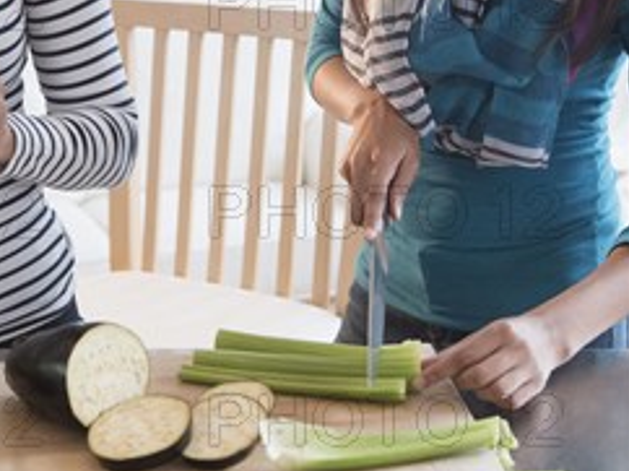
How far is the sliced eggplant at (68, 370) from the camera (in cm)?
117.5
